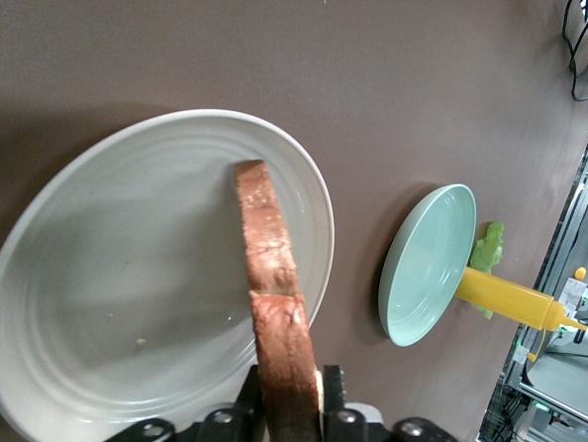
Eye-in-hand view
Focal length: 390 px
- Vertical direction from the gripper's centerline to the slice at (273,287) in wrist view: up
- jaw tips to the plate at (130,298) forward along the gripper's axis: 3.8 cm
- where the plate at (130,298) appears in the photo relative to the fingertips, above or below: above
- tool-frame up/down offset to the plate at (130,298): 2.9 cm up
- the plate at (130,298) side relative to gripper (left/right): left
